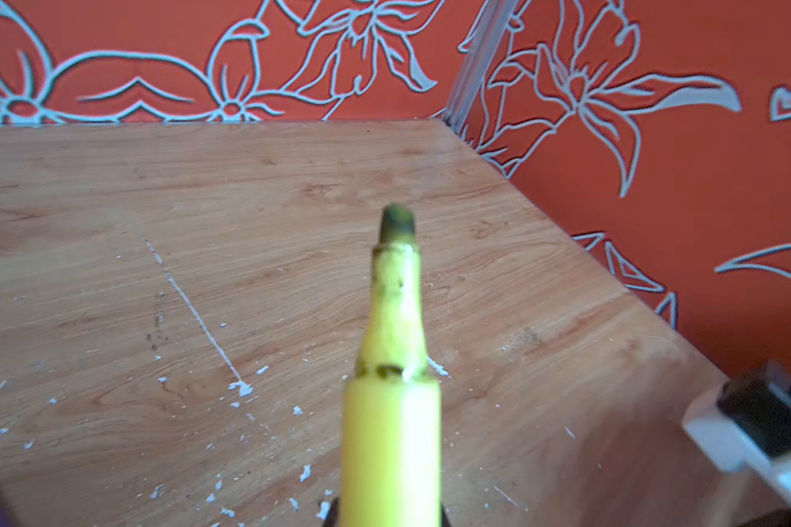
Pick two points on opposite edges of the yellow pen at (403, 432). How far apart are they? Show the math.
True span ≈ 1.5 cm
Opposite edges: (343, 432), (440, 433)
Span in pixels = √((440 − 343)² + (433 − 432)²) = 97 px
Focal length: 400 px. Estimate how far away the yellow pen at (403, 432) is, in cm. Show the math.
Depth = focal length × true span / span in pixels = 400 × 1.5 / 97 = 6.2 cm
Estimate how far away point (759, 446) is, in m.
0.189
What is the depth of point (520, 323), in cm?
46.2
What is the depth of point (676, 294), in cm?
61.9
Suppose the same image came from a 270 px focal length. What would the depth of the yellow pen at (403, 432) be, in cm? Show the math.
Depth = focal length × true span / span in pixels = 270 × 1.5 / 97 = 4.2 cm
